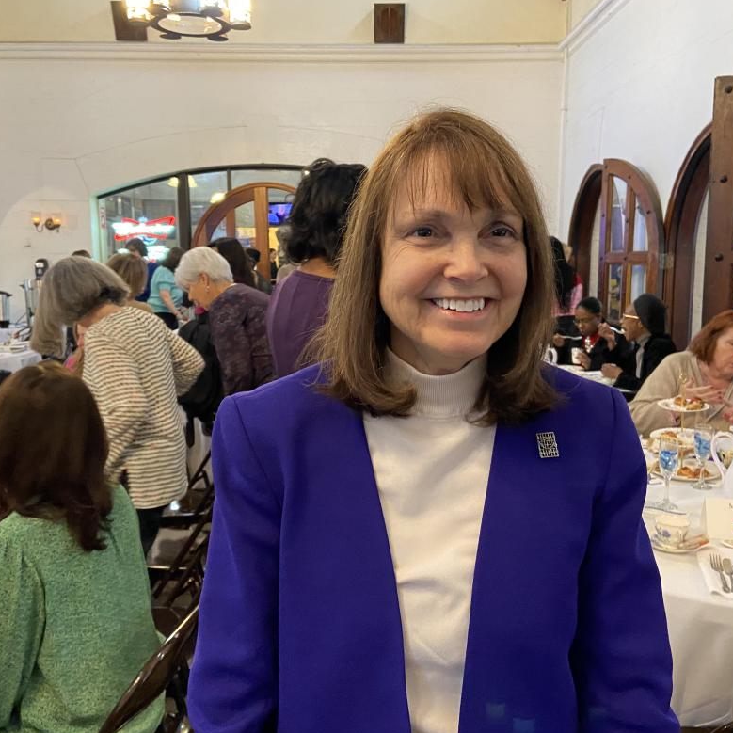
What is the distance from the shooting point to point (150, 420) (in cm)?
253

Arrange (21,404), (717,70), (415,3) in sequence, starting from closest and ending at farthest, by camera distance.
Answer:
(21,404)
(717,70)
(415,3)

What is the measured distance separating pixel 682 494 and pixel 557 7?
24.3ft

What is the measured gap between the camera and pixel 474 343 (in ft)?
2.94

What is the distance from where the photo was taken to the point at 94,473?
1686mm

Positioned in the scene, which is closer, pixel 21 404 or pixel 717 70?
pixel 21 404

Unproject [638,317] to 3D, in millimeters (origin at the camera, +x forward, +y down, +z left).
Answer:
(4310, -287, -1597)

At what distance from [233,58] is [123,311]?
22.5ft

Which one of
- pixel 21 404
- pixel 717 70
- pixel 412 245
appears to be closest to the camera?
pixel 412 245

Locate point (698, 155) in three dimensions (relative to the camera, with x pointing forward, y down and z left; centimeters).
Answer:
(468, -134, -212)

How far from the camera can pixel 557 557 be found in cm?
89

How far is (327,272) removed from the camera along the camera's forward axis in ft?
6.58

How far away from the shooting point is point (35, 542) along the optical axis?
4.88 feet

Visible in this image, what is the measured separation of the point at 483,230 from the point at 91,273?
1974mm

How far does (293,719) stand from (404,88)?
27.5 ft

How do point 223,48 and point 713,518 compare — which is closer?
point 713,518

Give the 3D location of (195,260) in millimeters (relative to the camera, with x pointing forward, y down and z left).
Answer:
(3428, -495, 798)

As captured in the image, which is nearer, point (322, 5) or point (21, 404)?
point (21, 404)

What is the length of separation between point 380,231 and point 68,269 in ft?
6.36

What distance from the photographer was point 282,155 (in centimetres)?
874

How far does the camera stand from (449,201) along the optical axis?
0.86m

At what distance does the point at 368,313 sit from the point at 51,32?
924cm

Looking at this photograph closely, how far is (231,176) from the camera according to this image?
919 cm
